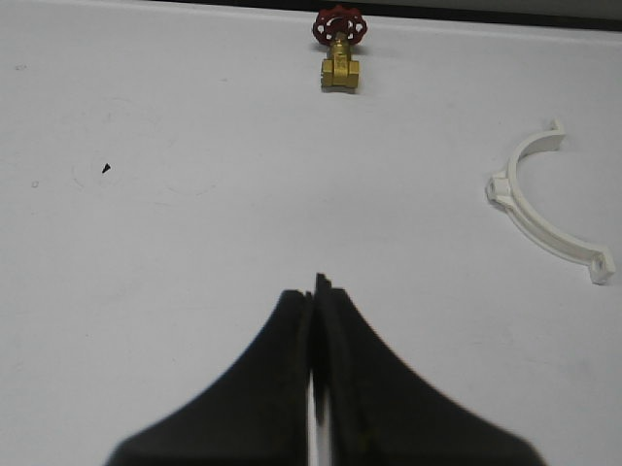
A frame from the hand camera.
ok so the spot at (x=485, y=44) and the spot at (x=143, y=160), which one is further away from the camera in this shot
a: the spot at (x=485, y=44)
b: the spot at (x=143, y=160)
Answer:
a
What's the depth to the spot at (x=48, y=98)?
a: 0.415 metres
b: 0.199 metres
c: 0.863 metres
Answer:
a
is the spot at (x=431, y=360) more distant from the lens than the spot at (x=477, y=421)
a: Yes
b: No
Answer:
a
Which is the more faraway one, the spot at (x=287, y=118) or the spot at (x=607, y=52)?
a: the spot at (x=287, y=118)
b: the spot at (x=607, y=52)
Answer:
b
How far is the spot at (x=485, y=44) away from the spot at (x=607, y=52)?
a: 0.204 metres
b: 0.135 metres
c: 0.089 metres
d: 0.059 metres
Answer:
b
